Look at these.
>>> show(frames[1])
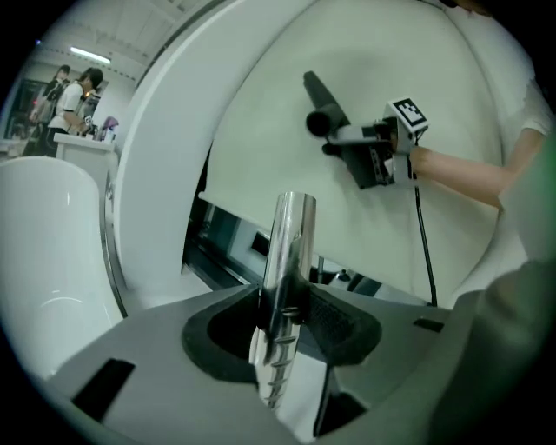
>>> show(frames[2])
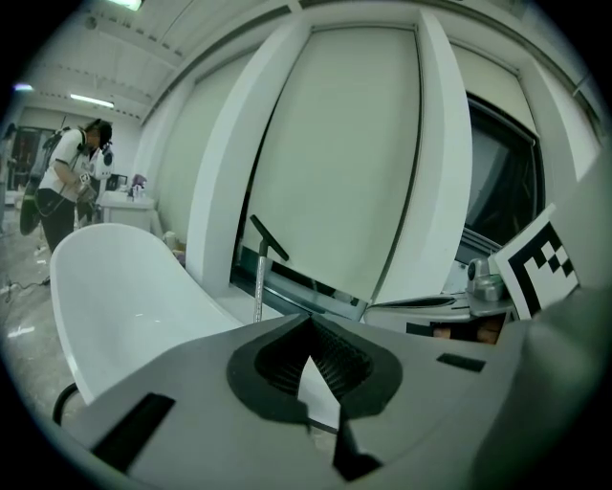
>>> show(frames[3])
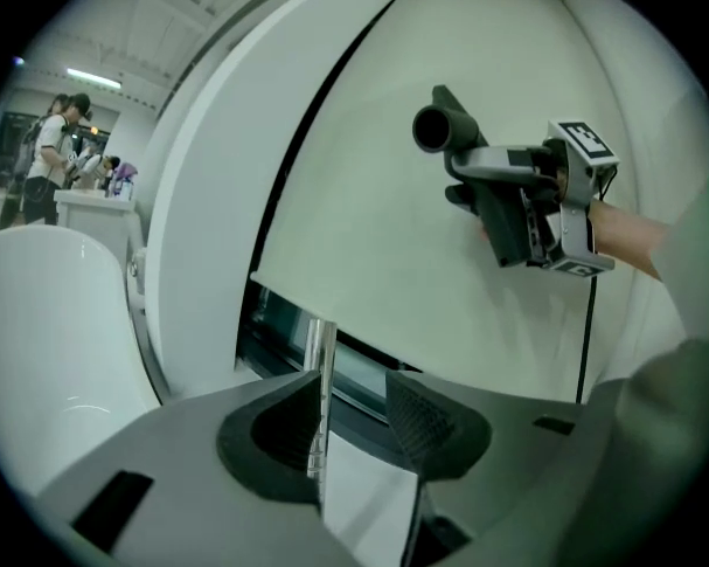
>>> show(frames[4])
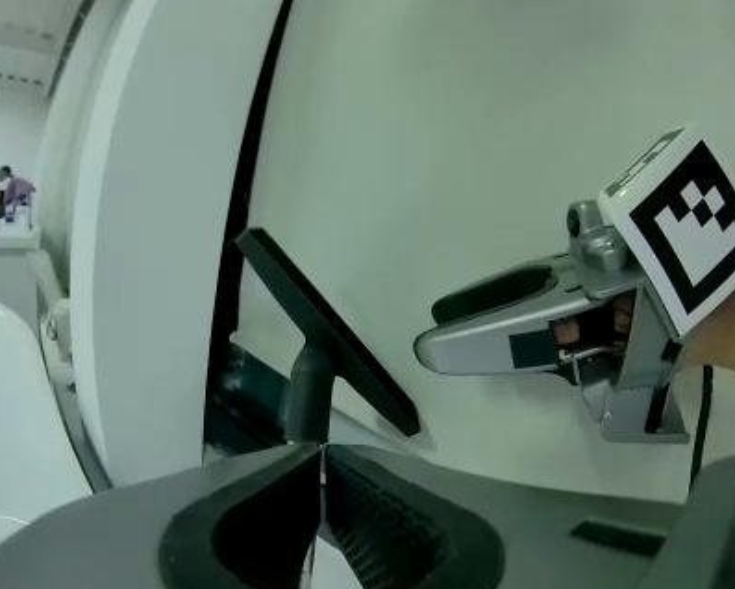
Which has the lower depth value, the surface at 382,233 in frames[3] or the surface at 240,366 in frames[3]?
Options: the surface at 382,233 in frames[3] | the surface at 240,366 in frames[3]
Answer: the surface at 382,233 in frames[3]
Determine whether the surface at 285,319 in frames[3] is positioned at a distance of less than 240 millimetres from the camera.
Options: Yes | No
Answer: No
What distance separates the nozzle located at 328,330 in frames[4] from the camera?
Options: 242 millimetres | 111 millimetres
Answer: 242 millimetres
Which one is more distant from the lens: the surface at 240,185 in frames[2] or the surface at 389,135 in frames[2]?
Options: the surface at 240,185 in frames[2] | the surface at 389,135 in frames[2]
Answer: the surface at 240,185 in frames[2]
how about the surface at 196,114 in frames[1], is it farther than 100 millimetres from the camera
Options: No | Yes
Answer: Yes
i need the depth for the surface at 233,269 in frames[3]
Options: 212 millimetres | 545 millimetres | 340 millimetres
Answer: 340 millimetres
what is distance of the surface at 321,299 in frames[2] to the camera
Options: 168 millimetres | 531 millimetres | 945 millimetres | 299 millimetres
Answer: 945 millimetres
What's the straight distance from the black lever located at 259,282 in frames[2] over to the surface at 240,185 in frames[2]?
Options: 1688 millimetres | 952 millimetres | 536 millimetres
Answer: 536 millimetres
